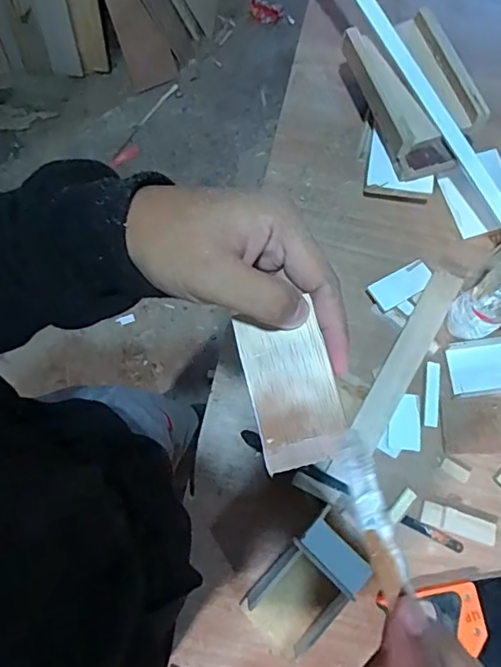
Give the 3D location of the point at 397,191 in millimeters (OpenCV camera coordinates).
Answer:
(217, -210, 784)

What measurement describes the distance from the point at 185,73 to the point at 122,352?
95.8 cm

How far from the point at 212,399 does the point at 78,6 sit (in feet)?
4.932

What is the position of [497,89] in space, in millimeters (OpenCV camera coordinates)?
(409, -405, 880)

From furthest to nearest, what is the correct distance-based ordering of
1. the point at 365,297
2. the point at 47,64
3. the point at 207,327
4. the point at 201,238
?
the point at 47,64, the point at 207,327, the point at 365,297, the point at 201,238

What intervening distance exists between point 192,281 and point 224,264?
17 millimetres

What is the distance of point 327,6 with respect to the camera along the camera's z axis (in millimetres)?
939

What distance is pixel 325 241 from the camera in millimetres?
803

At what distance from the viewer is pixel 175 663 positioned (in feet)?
2.111

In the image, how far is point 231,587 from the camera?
669 millimetres

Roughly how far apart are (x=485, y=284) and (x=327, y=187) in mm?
290

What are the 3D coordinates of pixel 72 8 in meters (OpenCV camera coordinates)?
(-0.553, -1.011, 1.642)

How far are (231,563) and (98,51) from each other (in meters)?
1.663

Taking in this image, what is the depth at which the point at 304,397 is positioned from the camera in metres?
0.262

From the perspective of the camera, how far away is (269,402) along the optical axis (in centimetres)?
26.5

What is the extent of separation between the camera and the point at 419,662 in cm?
20.3

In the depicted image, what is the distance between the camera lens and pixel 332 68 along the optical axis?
0.894 m

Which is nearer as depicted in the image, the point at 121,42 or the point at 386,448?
the point at 386,448

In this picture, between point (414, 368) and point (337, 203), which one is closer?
point (414, 368)

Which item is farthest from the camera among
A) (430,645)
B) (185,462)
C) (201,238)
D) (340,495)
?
(185,462)

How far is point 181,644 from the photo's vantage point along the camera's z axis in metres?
0.649

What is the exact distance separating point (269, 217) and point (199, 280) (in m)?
0.046

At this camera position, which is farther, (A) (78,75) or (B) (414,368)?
(A) (78,75)
